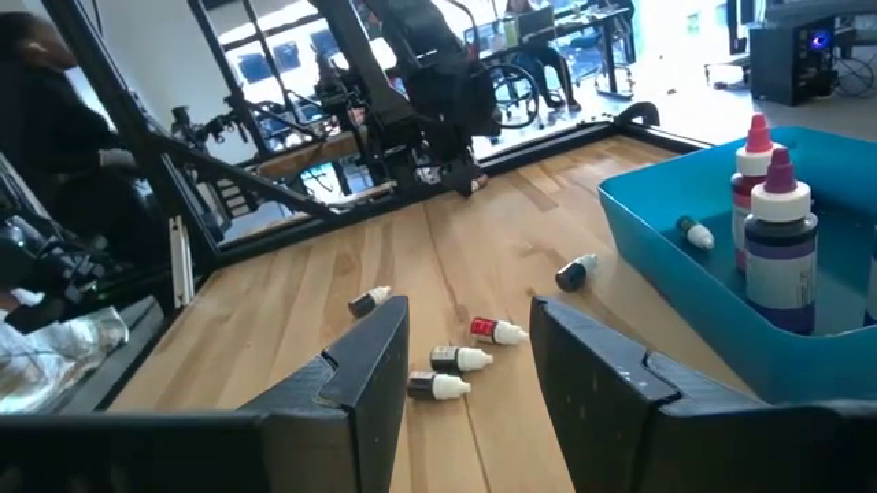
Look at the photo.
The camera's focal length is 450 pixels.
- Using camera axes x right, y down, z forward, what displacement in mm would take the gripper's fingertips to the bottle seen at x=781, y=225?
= [182, -30, 139]
